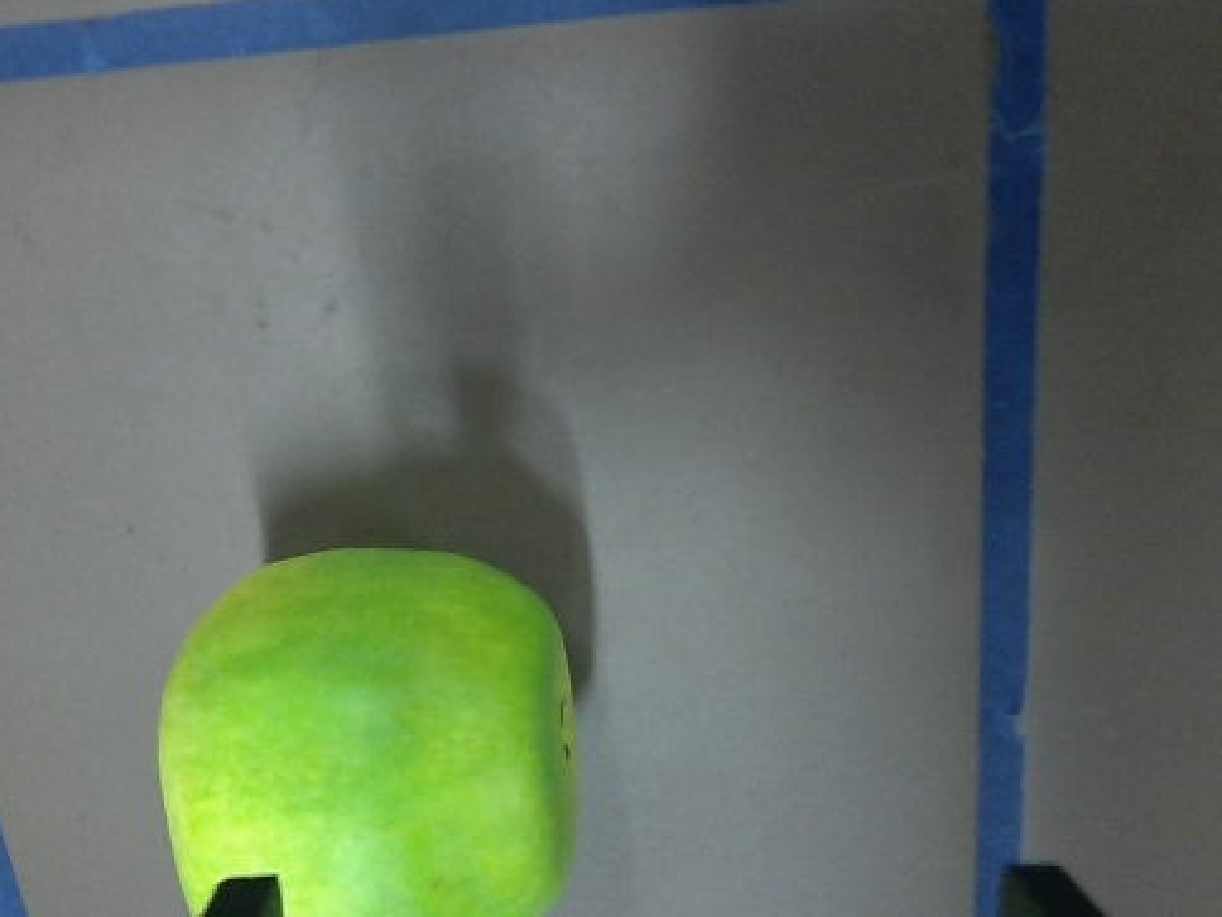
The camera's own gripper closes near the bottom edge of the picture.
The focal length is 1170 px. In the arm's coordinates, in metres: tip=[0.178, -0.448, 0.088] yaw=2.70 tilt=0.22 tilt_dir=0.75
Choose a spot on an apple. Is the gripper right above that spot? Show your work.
Apple: at (369, 706)
Going straight down, the gripper lands at: (639, 606)
Gap right in the picture ≈ -0.042 m
Gap up in the picture ≈ 0.012 m, after correcting for the viewing angle (in raw pixels, the point is below the landing spot)
Picture right, in the arm's axes = (cos(yaw), sin(yaw)) = (cos(2.70), sin(2.70)) = (-0.904, 0.427)
Picture up, in the arm's axes = (-sin(yaw), cos(yaw)) = (-0.427, -0.904)
Move = gap right × picture right + gap up × picture up = -0.042 × (-0.904, 0.427) + 0.012 × (-0.427, -0.904) = (0.033, -0.029) m
New position = tip + move = (0.178, -0.448) + (0.033, -0.029) = (0.211, -0.477) m
Length of the move = √(0.033² + (-0.029)²) = 0.044 m
Lined up (within 0.02 m)? 0.044 ≥ 0.02, so no
